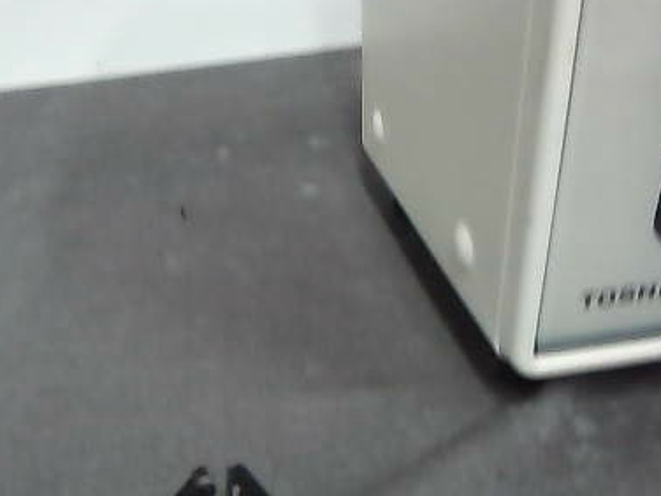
Q: Give the pixel coordinates of the cream-white boxy Toshiba toaster oven. If something is missing from the image, reply "can't see it".
A: (524, 104)
